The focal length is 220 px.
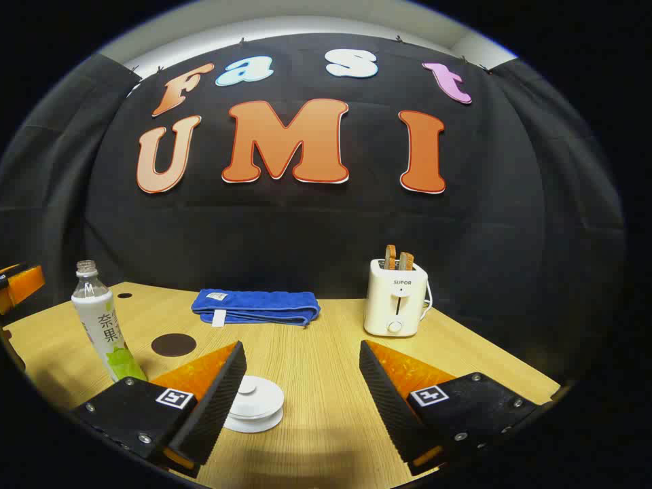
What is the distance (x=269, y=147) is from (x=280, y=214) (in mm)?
235

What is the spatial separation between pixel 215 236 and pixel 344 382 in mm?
567

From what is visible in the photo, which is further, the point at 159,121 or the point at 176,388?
the point at 159,121

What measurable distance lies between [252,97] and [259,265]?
0.637m

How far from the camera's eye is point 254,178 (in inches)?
23.03

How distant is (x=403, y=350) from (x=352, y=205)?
0.441 metres

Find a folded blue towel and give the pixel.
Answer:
(255, 307)

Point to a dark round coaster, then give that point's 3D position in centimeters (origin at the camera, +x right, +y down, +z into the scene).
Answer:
(174,344), at (-28.8, 22.2, 30.4)

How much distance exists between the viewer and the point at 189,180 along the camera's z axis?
1.873 ft

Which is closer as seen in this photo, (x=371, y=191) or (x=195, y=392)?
(x=195, y=392)

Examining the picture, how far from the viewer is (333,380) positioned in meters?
0.271

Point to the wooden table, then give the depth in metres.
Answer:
(324, 380), 0.270 metres

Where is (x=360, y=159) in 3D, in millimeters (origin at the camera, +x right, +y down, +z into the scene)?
(107, -279, 585)

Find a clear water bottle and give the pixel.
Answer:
(100,322)

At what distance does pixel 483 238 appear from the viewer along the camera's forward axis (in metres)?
0.583

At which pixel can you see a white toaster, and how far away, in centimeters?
(397,299), 40.8 centimeters

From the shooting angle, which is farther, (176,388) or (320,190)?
(320,190)

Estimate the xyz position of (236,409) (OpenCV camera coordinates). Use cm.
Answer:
(-7.8, 18.0, 13.7)

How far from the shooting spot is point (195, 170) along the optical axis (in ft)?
1.860

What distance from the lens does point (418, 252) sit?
64.4cm

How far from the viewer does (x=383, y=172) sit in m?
0.594

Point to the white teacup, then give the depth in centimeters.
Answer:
(255, 402), 15.3 centimeters

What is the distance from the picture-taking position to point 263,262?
0.630m
